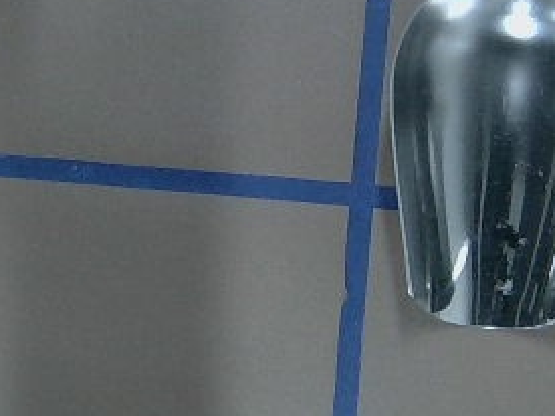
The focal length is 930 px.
depth to the spot at pixel column 128, row 172 (cm): 40.0
the spot at pixel column 85, row 152 depth (from camera) (cm): 40.0
the spot at pixel column 461, row 408 depth estimate (cm): 39.8
